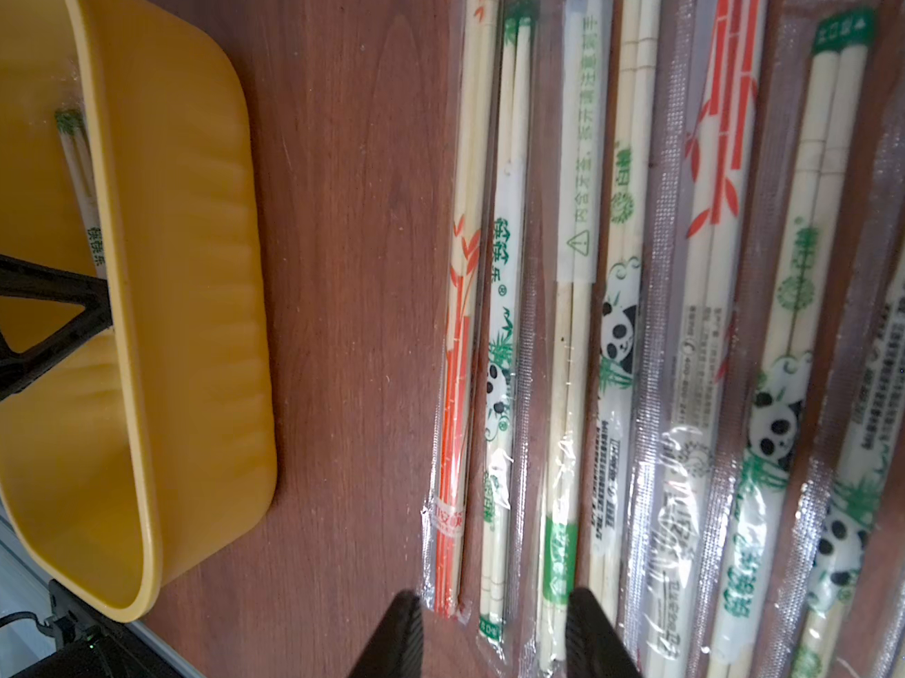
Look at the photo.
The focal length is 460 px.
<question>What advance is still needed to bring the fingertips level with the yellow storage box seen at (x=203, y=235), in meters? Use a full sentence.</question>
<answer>In the pointing direction, the distance still to close between the jaws and the yellow storage box seen at (x=203, y=235) is 0.114 m.</answer>
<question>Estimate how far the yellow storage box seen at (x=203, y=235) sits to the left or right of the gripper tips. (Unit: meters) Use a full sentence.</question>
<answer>For the fingers to line up with the yellow storage box seen at (x=203, y=235), the hand should shift 0.116 m to the left.</answer>
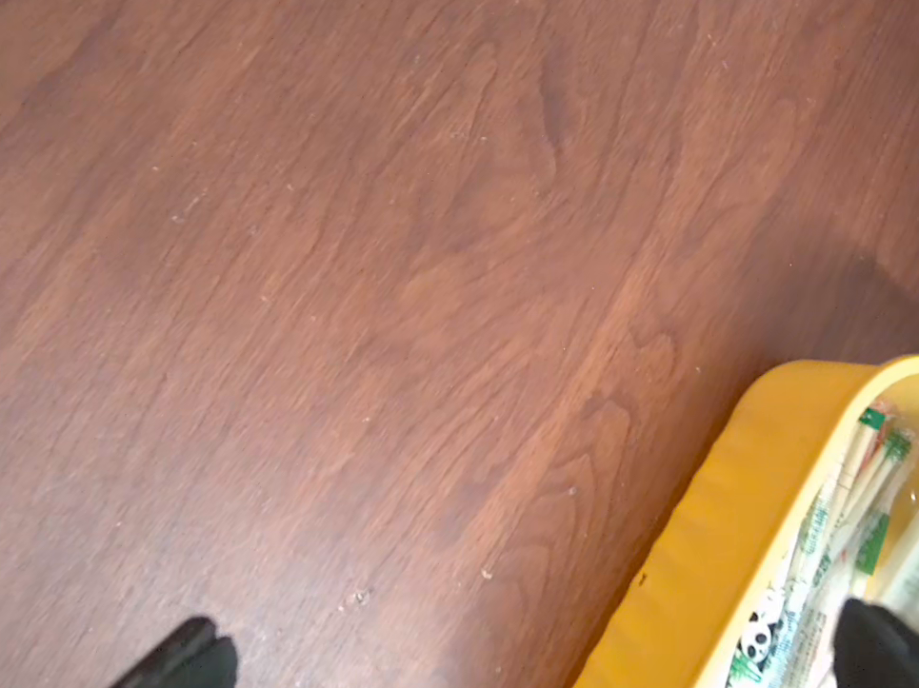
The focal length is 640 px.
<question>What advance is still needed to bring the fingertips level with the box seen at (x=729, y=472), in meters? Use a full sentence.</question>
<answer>In the pointing direction, the distance still to close between the jaws and the box seen at (x=729, y=472) is 0.120 m.</answer>
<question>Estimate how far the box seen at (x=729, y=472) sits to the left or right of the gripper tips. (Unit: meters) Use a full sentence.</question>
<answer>For the fingers to line up with the box seen at (x=729, y=472), the hand should shift 0.069 m to the right.</answer>
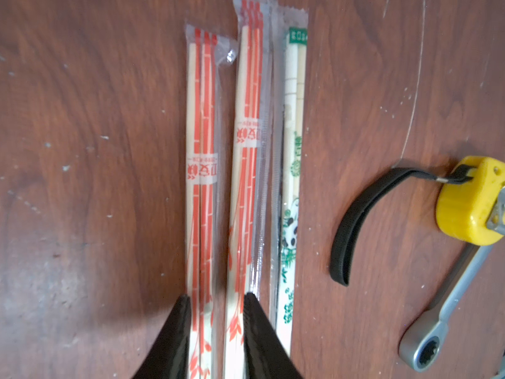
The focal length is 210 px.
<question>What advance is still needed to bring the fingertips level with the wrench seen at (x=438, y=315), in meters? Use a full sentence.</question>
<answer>In the pointing direction, the distance still to close between the jaws and the wrench seen at (x=438, y=315) is 0.052 m.</answer>
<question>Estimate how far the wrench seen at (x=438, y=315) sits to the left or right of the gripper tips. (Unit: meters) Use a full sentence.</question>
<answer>For the fingers to line up with the wrench seen at (x=438, y=315), the hand should shift 0.178 m to the right.</answer>
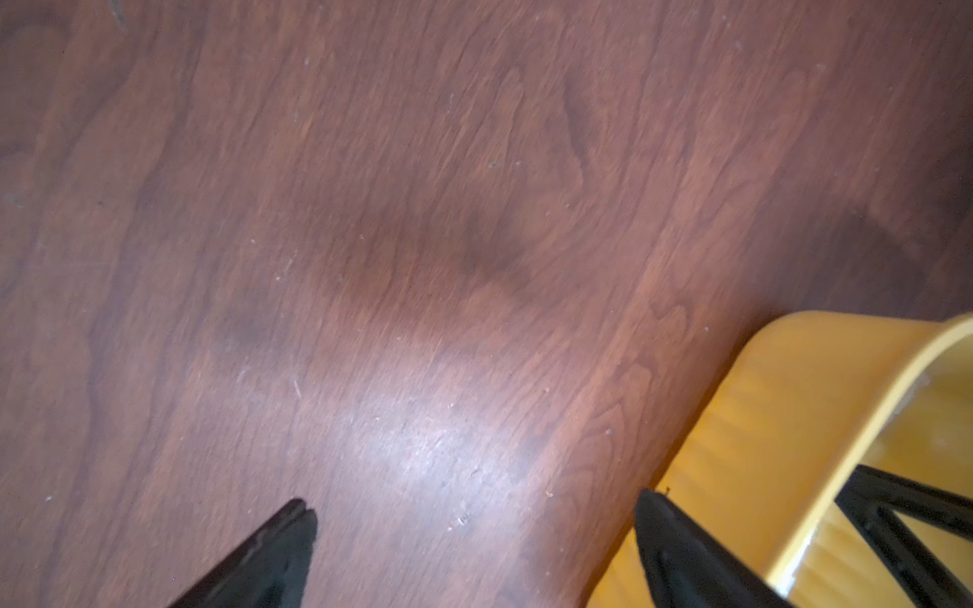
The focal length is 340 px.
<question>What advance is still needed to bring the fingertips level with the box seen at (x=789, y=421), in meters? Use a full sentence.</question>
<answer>In the pointing direction, the distance still to close between the jaws and the box seen at (x=789, y=421) is 0.042 m.</answer>
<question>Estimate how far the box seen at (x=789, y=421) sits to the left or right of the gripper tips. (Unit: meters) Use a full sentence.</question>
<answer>For the fingers to line up with the box seen at (x=789, y=421), the hand should shift 0.127 m to the right.</answer>
